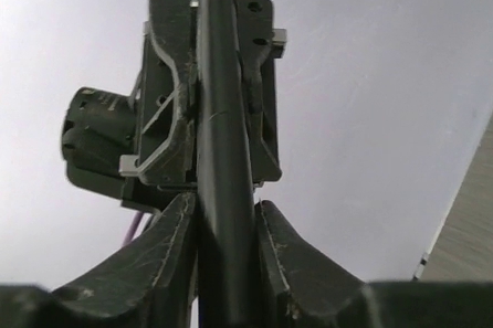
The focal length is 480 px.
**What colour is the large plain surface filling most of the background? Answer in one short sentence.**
It is a pale, whitish grey.

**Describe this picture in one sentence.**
A long dark rod-like shape runs down the middle of the view in front of black mechanical parts, with a plain pale surface behind them and a grey-brown area at the right.

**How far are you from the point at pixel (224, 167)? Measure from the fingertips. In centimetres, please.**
2.2cm.

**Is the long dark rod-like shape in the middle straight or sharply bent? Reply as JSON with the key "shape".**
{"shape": "straight"}

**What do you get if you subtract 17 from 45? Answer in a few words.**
Twenty-eight

